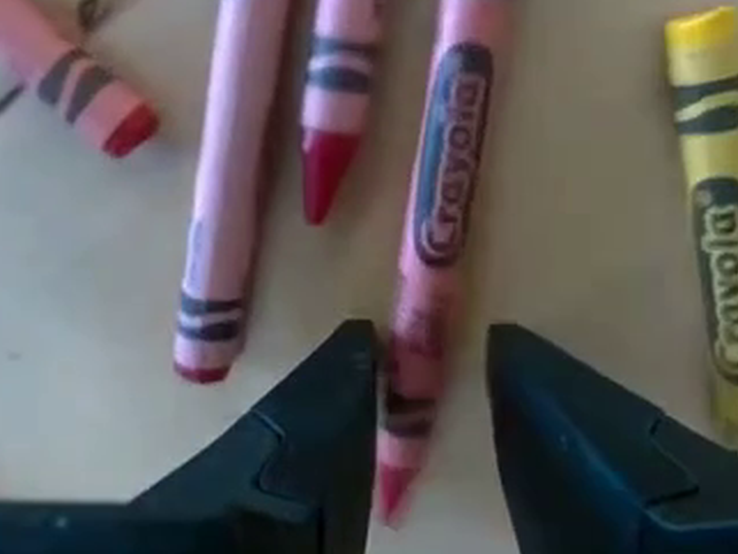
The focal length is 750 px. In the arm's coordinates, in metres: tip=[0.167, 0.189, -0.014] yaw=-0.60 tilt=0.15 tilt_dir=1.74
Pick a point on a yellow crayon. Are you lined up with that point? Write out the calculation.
Yellow crayon: at (727, 247)
Where the gripper would land: (443, 358)
Error right in the image ≈ 0.037 m
Error up in the image ≈ 0.019 m
Image right, in the arm's axes = (cos(yaw), sin(yaw)) = (cos(-0.60), sin(-0.60)) = (0.825, -0.565)
Image up, in the arm's axes = (-sin(yaw), cos(yaw)) = (0.565, 0.825)
Move = error right × image right + error up × image up = 0.037 × (0.825, -0.565) + 0.019 × (0.565, 0.825) = (0.041, -0.005) m
New position = tip + move = (0.167, 0.189) + (0.041, -0.005) = (0.208, 0.184) m
Distance to move = √(0.041² + (-0.005)²) = 0.041 m
Lined up (within 0.02 m)? 0.041 ≥ 0.02, so no
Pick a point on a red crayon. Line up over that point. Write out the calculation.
Red crayon: at (442, 203)
Where the gripper would land: (443, 358)
Error right in the image ≈ 0.000 m
Error up in the image ≈ 0.025 m
Image right, in the arm's axes = (cos(yaw), sin(yaw)) = (cos(-0.60), sin(-0.60)) = (0.825, -0.565)
Image up, in the arm's axes = (-sin(yaw), cos(yaw)) = (0.565, 0.825)
Move = error right × image right + error up × image up = 0.000 × (0.825, -0.565) + 0.025 × (0.565, 0.825) = (0.014, 0.021) m
New position = tip + move = (0.167, 0.189) + (0.014, 0.021) = (0.181, 0.210) m
Distance to move = √(0.014² + 0.021²) = 0.025 m
Lined up before the move (within 0.02 m)? 0.025 ≥ 0.02, so no
